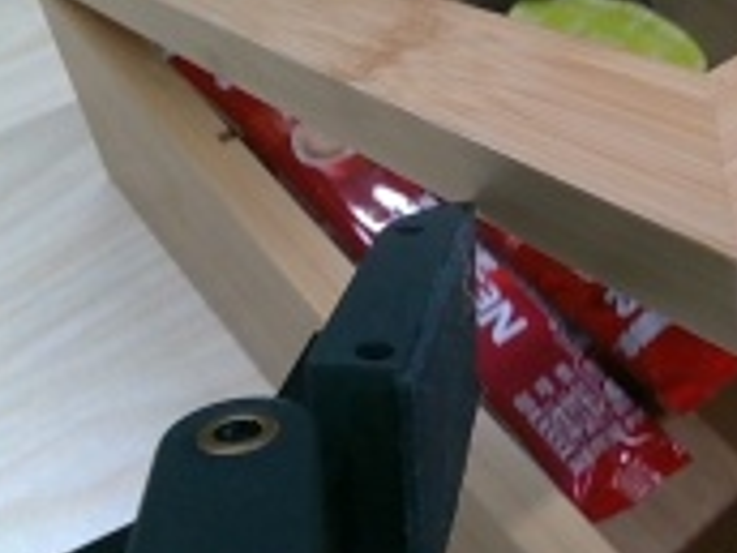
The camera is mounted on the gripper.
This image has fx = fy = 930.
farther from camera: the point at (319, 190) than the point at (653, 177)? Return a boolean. True
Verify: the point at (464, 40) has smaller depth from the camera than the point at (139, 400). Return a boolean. True
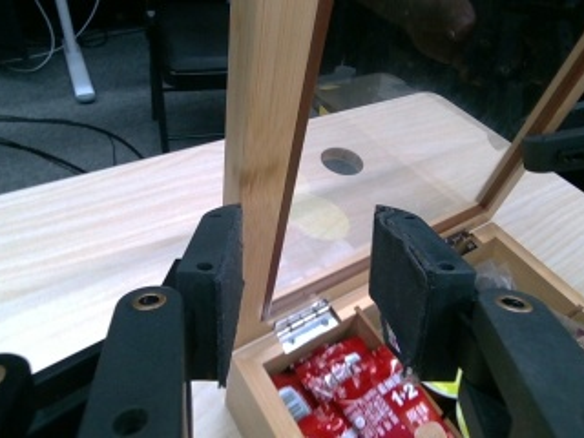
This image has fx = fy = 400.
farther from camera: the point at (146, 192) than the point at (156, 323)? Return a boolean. True
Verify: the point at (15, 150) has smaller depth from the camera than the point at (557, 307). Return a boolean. False
